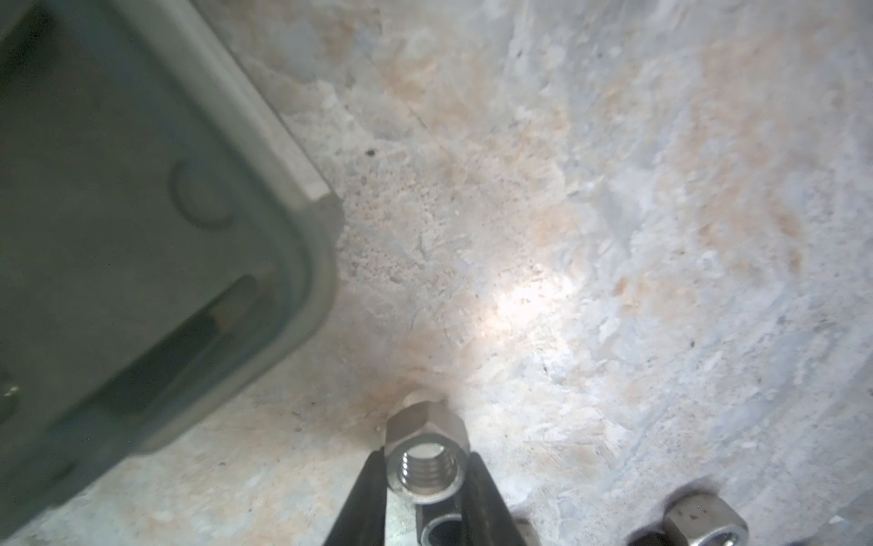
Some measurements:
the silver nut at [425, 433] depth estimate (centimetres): 8
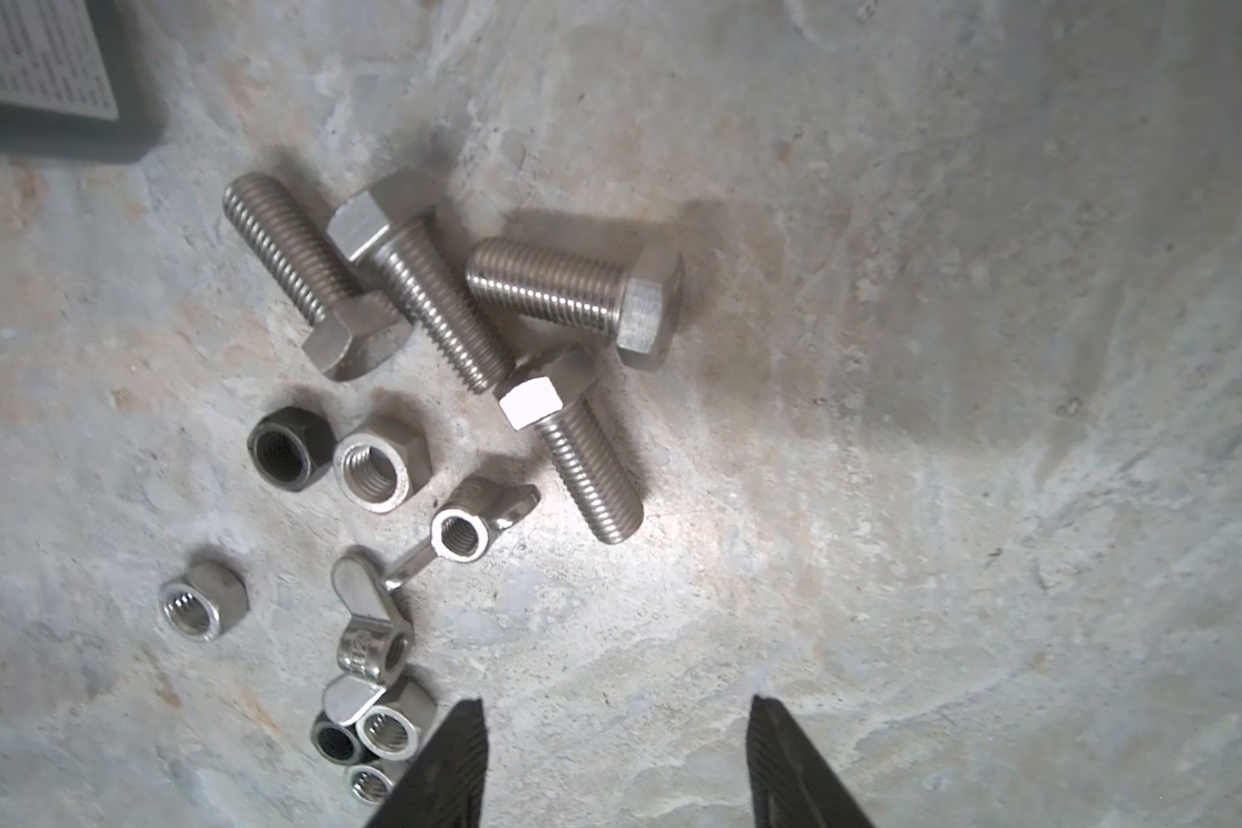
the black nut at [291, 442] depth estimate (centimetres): 16
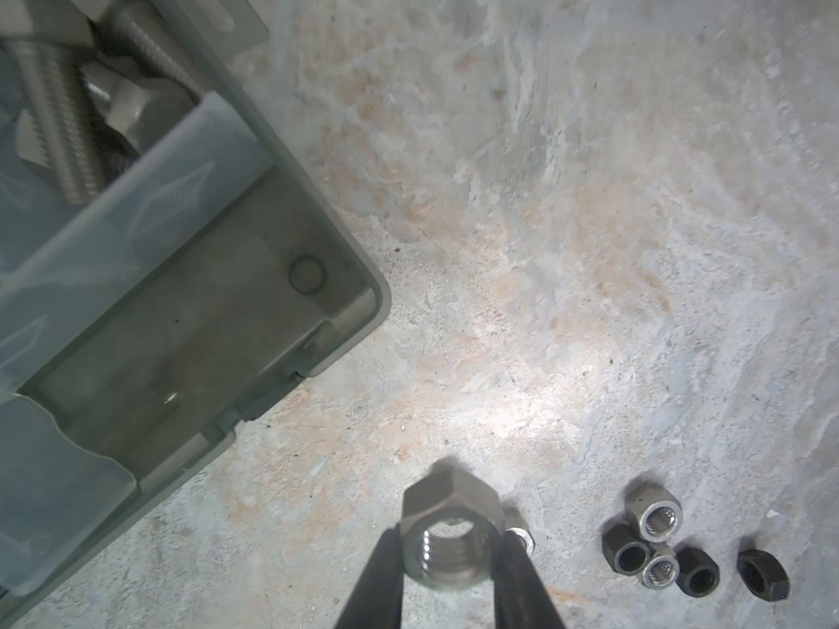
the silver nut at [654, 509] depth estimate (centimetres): 19
